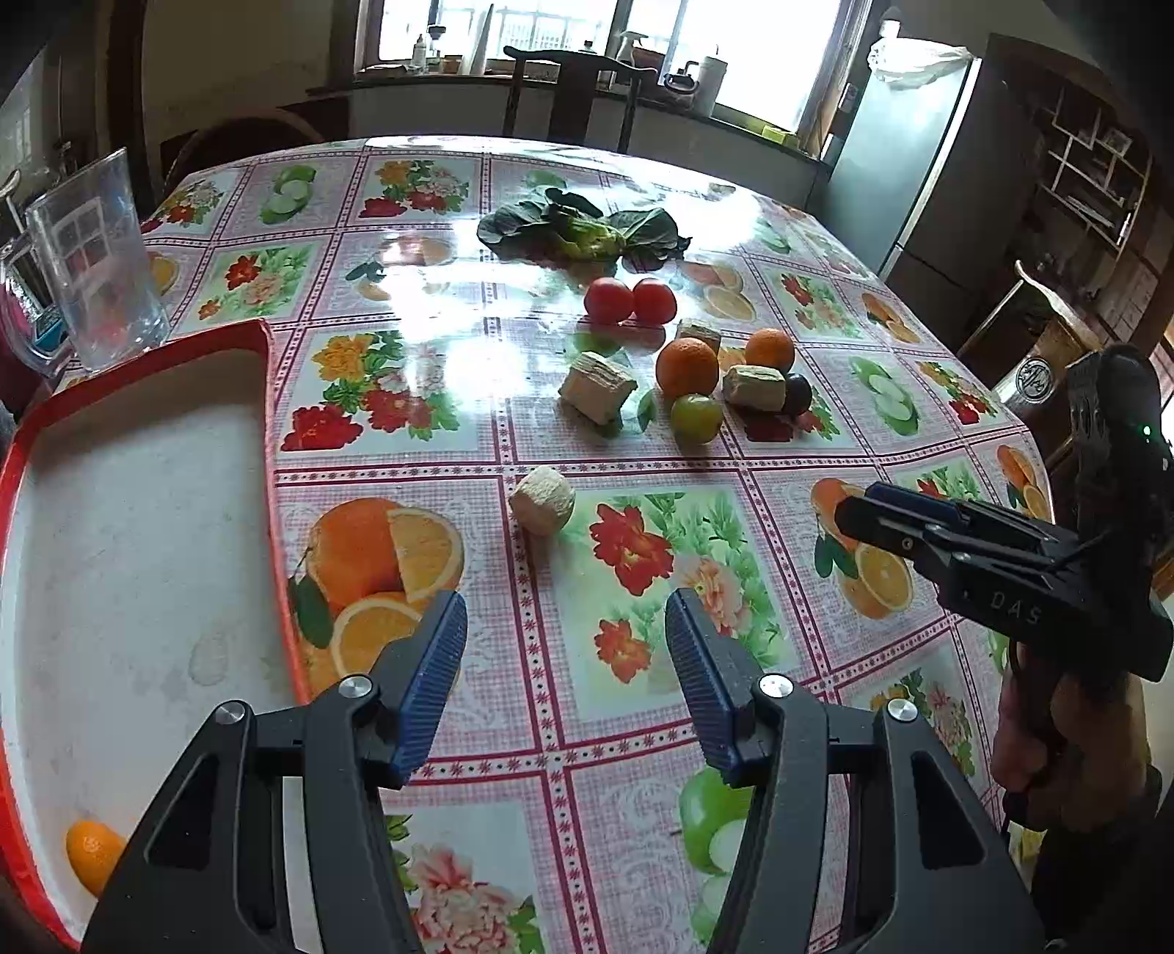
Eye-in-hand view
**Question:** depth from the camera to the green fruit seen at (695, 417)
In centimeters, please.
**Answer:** 21.9 centimeters.

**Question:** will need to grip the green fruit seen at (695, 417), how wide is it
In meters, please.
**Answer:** 0.028 meters.

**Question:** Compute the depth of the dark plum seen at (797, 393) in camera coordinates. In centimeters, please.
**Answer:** 25.4 centimeters.

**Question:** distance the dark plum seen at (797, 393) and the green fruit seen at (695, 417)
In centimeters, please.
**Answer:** 9.1 centimeters.

